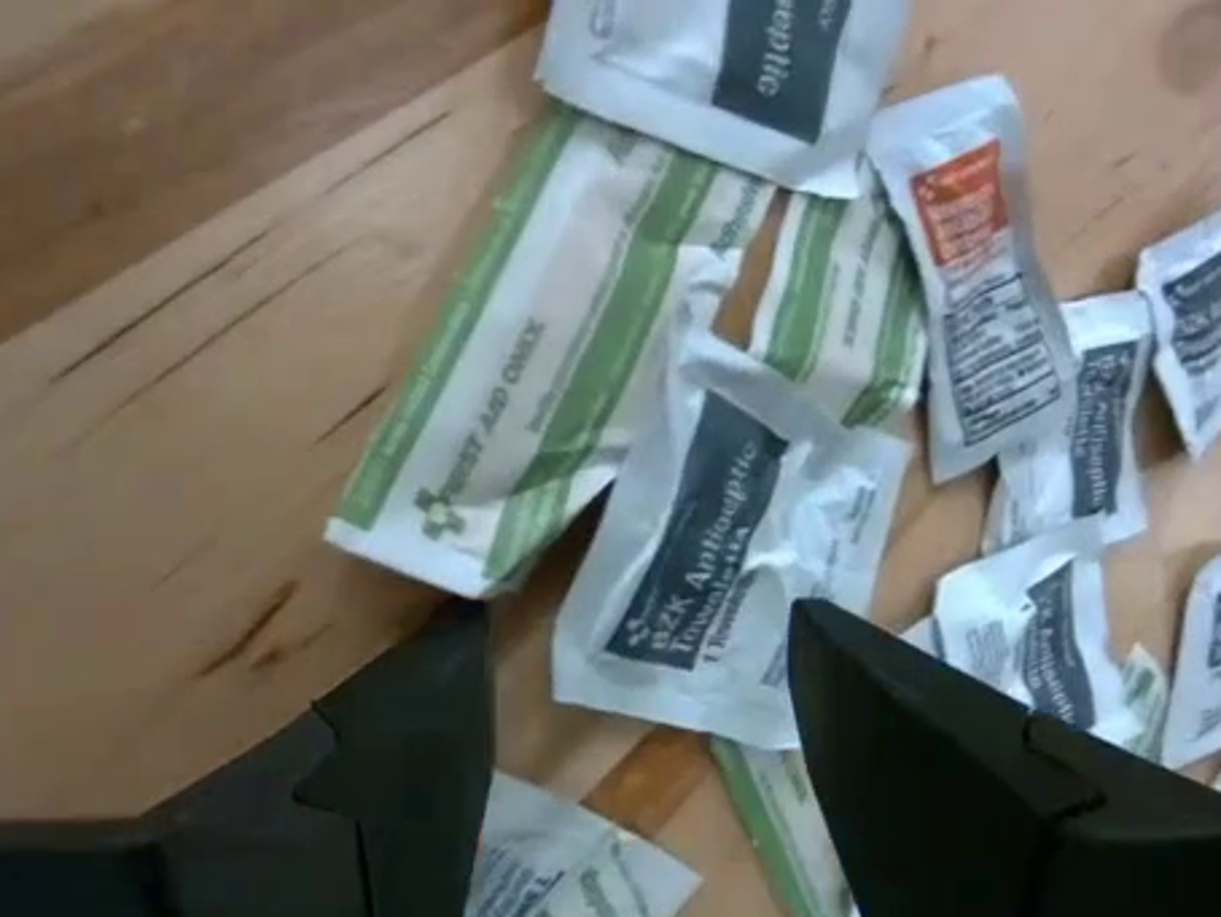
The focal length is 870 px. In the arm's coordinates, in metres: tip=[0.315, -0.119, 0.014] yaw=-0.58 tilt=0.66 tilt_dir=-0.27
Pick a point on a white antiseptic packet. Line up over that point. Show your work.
White antiseptic packet: at (719, 563)
Spot straight below the gripper: (642, 637)
Offset right in the image ≈ 0.013 m
Offset up in the image ≈ 0.008 m
Image right, in the arm's axes = (cos(yaw), sin(yaw)) = (cos(-0.58), sin(-0.58)) = (0.836, -0.548)
Image up, in the arm's axes = (-sin(yaw), cos(yaw)) = (0.548, 0.836)
Move = offset right × image right + offset up × image up = 0.013 × (0.836, -0.548) + 0.008 × (0.548, 0.836) = (0.015, 0.000) m
Target = tip + move = (0.315, -0.119) + (0.015, 0.000) = (0.330, -0.119) m
Length of the move = √(0.015² + 0.000²) = 0.015 m
Lined up to begin with (within 0.02 m)? 0.015 < 0.02, so yes
